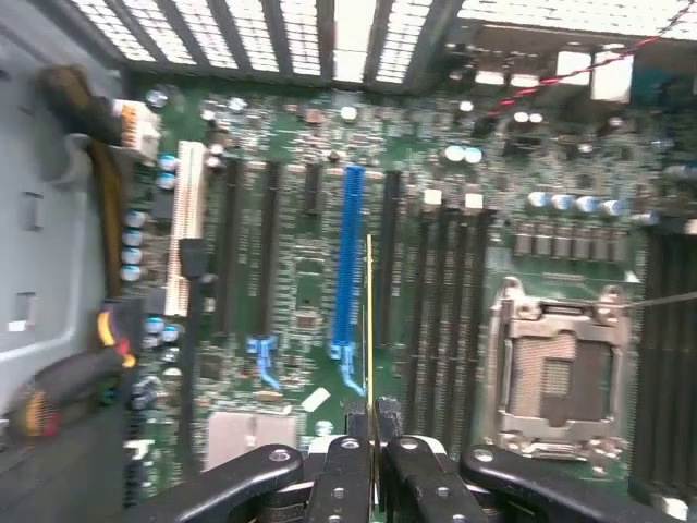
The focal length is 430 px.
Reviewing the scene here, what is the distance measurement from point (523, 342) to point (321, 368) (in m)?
0.106

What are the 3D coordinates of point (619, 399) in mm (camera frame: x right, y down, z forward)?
(145, 71, 227)

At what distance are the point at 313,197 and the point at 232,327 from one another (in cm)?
7.7

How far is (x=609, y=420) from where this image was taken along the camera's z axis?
22.6 cm

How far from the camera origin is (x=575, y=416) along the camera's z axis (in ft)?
0.737

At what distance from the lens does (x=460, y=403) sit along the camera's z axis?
0.223 m

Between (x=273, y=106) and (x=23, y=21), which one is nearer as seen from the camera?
(x=23, y=21)

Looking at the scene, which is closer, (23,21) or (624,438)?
(23,21)

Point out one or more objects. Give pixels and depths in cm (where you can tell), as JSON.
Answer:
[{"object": "CPU socket", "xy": [555, 364], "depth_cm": 22.5}, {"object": "ram", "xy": [371, 317]}]

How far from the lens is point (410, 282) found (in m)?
0.225

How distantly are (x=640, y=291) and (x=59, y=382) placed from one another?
0.275 meters

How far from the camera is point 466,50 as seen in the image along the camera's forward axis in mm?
203

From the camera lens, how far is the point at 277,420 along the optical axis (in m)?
0.217

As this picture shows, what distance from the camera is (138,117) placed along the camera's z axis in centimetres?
19.9

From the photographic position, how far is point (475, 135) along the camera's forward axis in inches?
8.91

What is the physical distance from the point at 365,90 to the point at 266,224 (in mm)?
88

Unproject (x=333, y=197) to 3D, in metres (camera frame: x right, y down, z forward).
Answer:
(-0.007, -0.036, 0.225)
